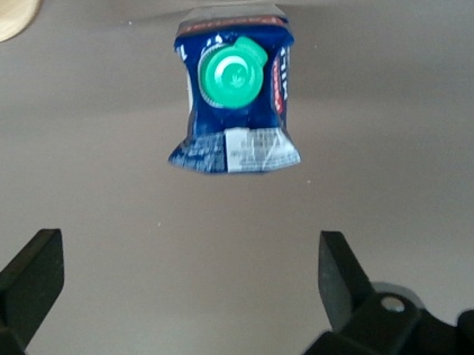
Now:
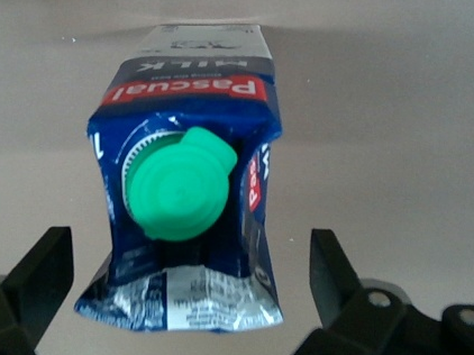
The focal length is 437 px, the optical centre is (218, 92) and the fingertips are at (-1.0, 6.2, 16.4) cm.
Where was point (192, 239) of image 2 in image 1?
[243, 106]
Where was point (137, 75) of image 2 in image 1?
[198, 22]
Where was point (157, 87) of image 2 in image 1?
[213, 23]
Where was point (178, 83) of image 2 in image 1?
[226, 21]
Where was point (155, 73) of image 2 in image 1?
[209, 19]
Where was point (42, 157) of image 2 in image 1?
[107, 119]
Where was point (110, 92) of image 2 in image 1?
[184, 28]
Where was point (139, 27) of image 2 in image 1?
[181, 10]
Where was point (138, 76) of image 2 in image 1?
[199, 22]
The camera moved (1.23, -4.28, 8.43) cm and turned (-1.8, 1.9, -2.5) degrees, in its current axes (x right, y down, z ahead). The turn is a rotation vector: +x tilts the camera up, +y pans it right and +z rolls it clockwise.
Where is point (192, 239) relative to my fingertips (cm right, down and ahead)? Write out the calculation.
Match in image 1: (243, 106)
Lens distortion: small
Corrected for the turn = (243, 106) rotated by (1.8, -1.9, 2.5) degrees = (228, 93)
Shift in y = 93 − 239 = -146 px
Pixels from centre = 93 − 92 = 1 px
Depth = (focal length × move down − pixels from centre × move ahead) ÷ shift = (437 × (-4.28) − 1 × 8.43) ÷ (-146) = (-1870.36 − 8.43) ÷ (-146) = -1878.79 ÷ (-146) = 12.9 cm
Right of the camera = (x − centre x) × depth ÷ focal length = (192 − 218) × 12.9 ÷ 437 = -0.8 cm
Down from the camera = (y − centre y) × depth ÷ focal length = (239 − 92) × 12.9 ÷ 437 = 4.3 cm
Offset = (right, down, depth) − fingertips = (-0.8, 4.3, 12.9) − (-1.0, 6.2, 16.4) = (0.2, -1.9, -3.5) cm
Between the fingers? no
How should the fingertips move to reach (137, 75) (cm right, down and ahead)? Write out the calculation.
Match in image 1: (198, 22)
Lens distortion: small
Corrected for the turn = (198, 22) rotated by (1.8, -1.9, 2.5) degrees = (187, 7)
Shift in y = 7 − 75 = -68 px
Pixels from centre = 7 − 92 = -85 px
Depth = (focal length × move down − pixels from centre × move ahead) ÷ shift = (437 × (-4.28) − (-85) × 8.43) ÷ (-68) = (-1870.36 − (-716.55)) ÷ (-68) = -1153.81 ÷ (-68) = 17.0 cm
Right of the camera = (x − centre x) × depth ÷ focal length = (137 − 218) × 17.0 ÷ 437 = -3.2 cm
Down from the camera = (y − centre y) × depth ÷ focal length = (75 − 92) × 17.0 ÷ 437 = -0.7 cm
Offset = (right, down, depth) − fingertips = (-3.2, -0.7, 17.0) − (-1.0, 6.2, 16.4) = (-2.2, -6.9, 0.6) cm
Between the fingers? no
